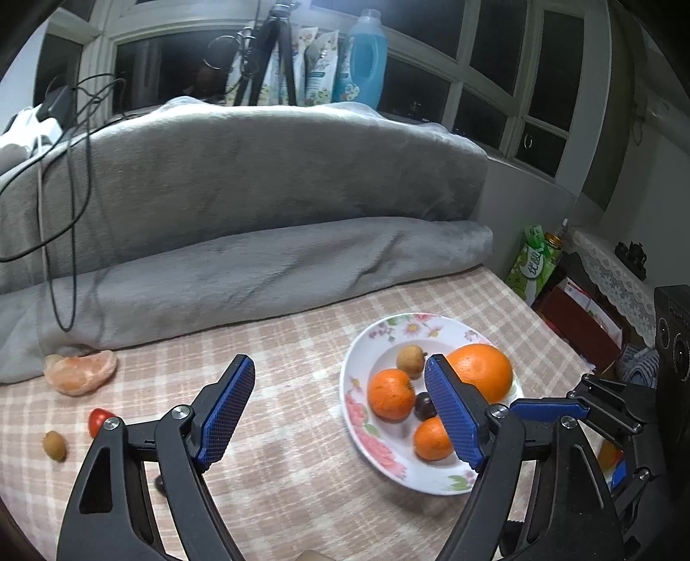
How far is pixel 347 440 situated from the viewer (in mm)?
185

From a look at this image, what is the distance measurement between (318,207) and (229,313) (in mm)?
148

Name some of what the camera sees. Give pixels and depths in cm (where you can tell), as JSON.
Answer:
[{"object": "counter", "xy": [280, 431], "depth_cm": 18.3}, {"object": "grey blanket", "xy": [242, 181], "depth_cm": 22.7}, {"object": "small tomato", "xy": [98, 421]}]

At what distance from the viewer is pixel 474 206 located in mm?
410

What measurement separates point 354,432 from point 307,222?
0.221 metres

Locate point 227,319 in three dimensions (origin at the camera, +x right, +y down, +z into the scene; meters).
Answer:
(-0.111, 0.032, 0.244)

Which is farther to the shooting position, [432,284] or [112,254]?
[432,284]

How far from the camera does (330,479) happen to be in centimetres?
15.9

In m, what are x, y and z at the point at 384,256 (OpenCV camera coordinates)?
(0.056, -0.037, 0.325)

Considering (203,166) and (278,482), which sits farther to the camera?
(203,166)

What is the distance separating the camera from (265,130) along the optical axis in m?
0.205

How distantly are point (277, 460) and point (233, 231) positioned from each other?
0.218 metres

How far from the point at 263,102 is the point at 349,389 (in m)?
0.603

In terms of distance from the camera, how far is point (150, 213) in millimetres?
197

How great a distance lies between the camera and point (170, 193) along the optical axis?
19.7cm

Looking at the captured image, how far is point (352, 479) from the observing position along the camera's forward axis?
160mm

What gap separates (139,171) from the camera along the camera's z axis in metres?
0.168

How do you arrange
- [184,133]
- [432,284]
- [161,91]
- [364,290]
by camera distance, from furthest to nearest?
[161,91]
[432,284]
[364,290]
[184,133]
